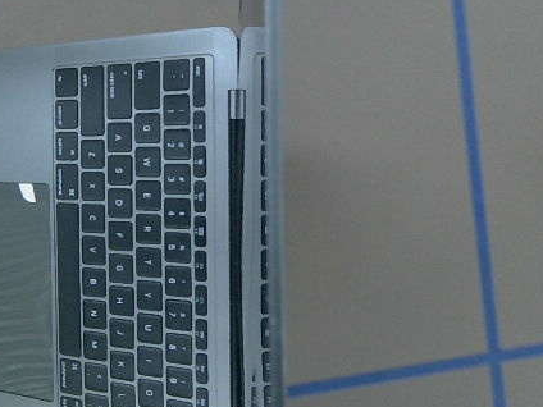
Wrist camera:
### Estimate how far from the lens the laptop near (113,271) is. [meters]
0.334 m.

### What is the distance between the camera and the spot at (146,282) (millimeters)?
327 mm.

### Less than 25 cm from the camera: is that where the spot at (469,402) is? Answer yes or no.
No.

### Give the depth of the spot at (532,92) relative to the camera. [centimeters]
51.1 cm.

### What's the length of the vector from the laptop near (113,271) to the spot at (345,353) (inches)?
9.1 in.

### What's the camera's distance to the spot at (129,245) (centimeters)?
32.9 cm.

